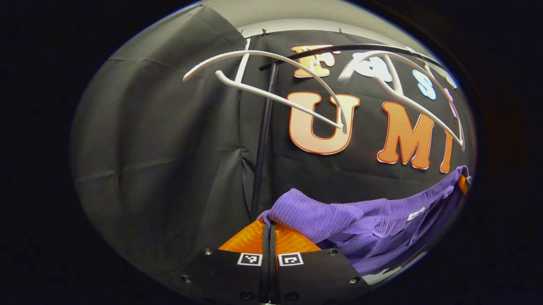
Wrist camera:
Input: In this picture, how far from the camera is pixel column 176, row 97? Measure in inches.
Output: I'd say 13.1in.
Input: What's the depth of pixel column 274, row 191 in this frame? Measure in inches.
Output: I'd say 27.1in.
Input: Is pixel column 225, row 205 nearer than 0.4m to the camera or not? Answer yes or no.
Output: no
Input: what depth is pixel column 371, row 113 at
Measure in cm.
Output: I'd say 41.7cm.
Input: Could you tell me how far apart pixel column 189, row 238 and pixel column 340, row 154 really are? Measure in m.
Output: Roughly 0.777m.
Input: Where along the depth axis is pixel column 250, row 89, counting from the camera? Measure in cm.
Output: I'd estimate 12.8cm.
